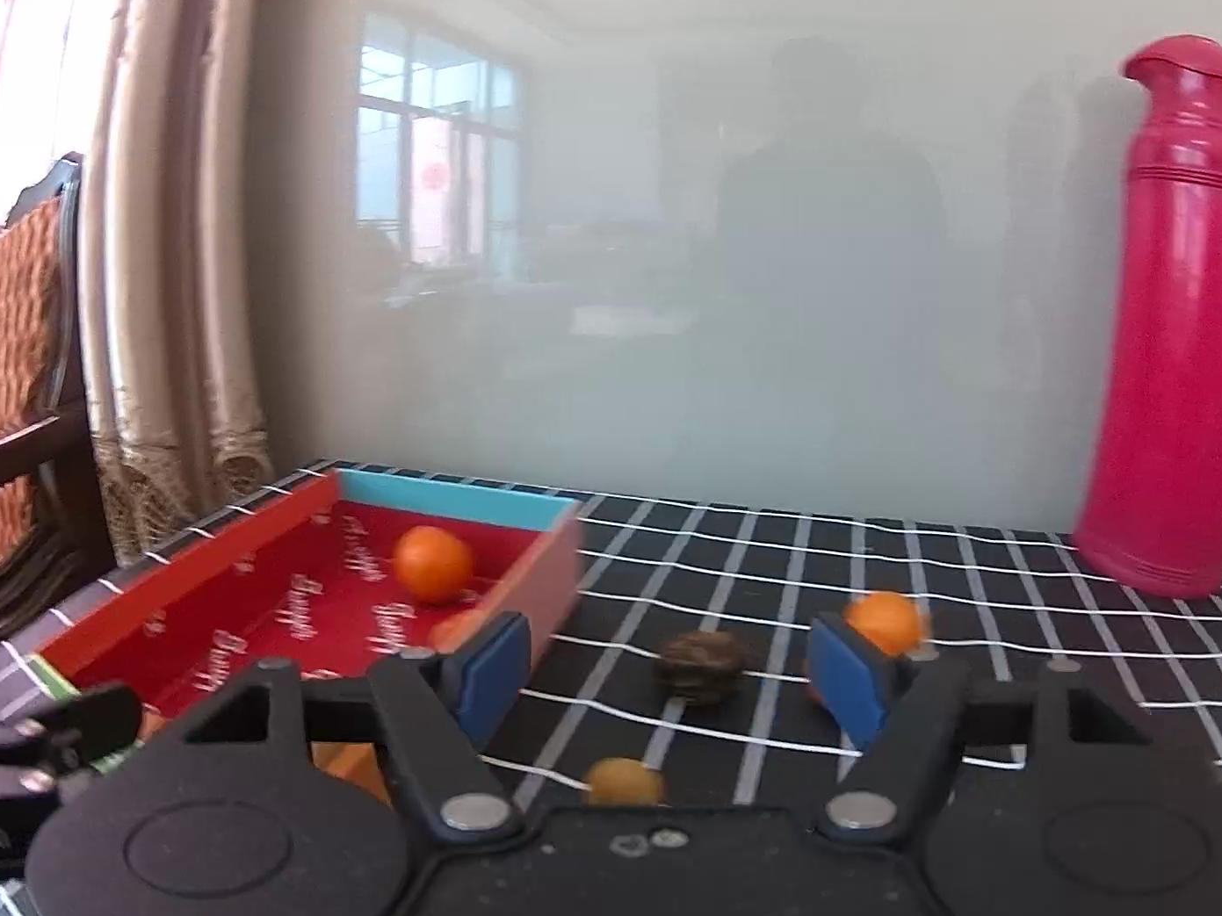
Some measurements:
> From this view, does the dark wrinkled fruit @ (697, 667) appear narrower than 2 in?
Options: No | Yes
Yes
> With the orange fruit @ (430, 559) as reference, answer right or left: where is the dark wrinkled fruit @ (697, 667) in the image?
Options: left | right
right
